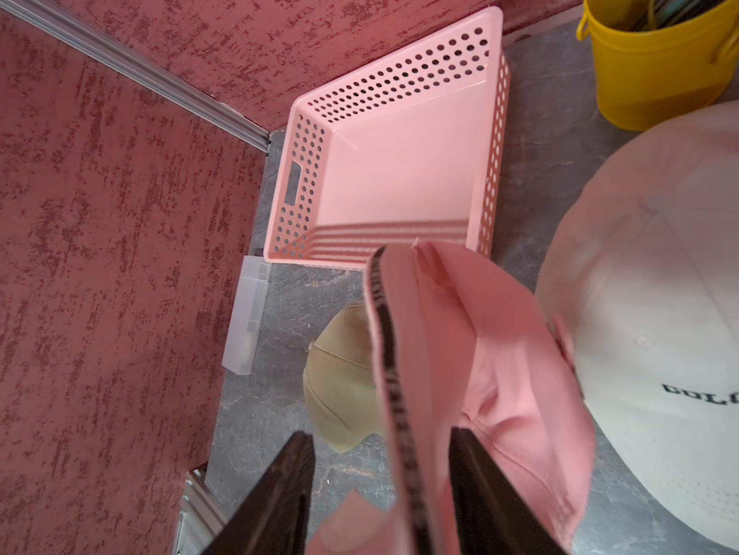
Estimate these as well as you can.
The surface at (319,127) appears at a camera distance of 53.5 cm.
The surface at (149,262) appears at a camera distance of 61.5 cm.
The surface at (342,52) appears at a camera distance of 47.6 cm.
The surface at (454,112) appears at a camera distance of 39.6 cm.
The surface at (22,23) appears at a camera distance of 47.5 cm.
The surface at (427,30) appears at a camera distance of 41.1 cm.
